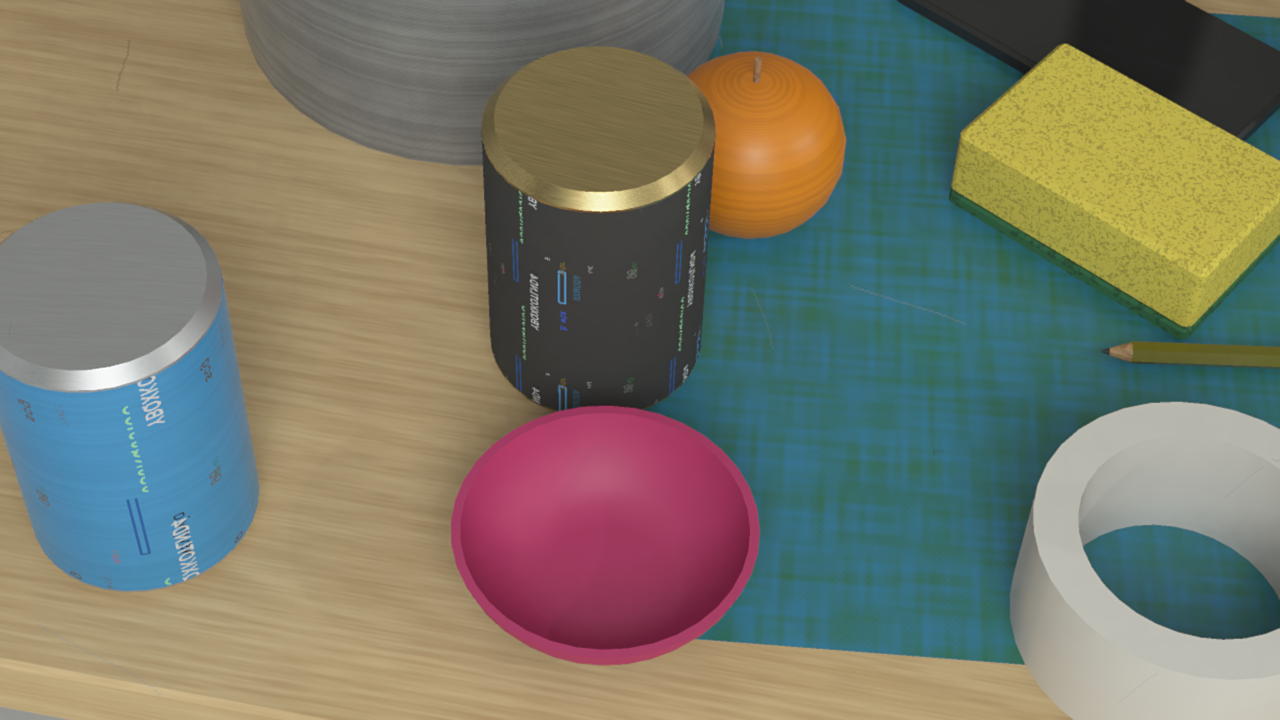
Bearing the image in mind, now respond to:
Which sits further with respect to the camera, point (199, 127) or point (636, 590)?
point (199, 127)

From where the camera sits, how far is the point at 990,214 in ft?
2.697

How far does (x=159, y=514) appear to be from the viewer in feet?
2.237

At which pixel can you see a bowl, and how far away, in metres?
(605, 534), 0.728 metres

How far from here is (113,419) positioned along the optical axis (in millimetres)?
643

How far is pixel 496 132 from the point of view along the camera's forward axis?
2.281 ft

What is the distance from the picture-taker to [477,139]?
0.829 metres

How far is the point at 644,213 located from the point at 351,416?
0.142 meters

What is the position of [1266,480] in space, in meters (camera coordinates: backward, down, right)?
(-0.704, 0.038, 0.198)

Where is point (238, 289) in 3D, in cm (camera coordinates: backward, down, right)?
(-79.8, -2.5, -14.4)

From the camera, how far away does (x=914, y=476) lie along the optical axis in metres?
0.751

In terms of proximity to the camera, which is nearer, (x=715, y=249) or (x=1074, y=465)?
(x=1074, y=465)

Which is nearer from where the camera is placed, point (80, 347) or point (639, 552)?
point (80, 347)

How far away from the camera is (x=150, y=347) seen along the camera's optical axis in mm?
636

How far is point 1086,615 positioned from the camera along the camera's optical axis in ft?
2.163

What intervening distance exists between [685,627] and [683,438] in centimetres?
6.5

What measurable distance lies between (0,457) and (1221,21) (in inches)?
19.62

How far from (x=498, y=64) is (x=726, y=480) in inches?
7.27
